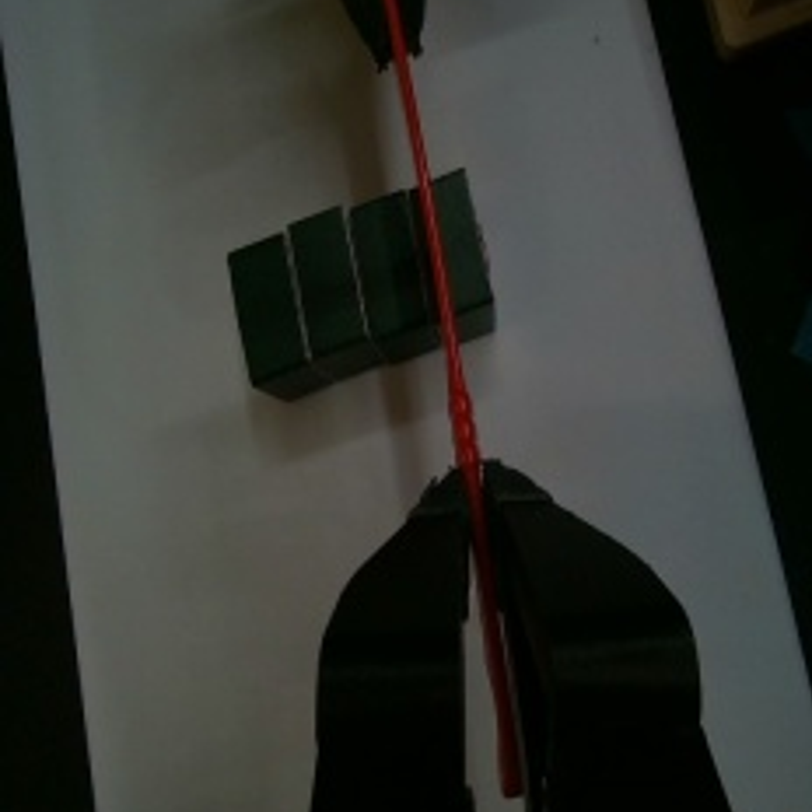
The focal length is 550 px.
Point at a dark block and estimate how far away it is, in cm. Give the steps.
Pixel: (341, 344)
Edges: (303, 302), (357, 287)
Apparent span = sqrt((357 - 303)**2 + (302 - 287)**2) = 56 px
True span ~ 1.7 cm
Distance = focal length * true span / apparent span = 550 * 1.7 / 56 = 16.7 cm
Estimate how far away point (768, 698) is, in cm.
17.9
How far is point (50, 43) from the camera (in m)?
0.211
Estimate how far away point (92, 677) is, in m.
0.192
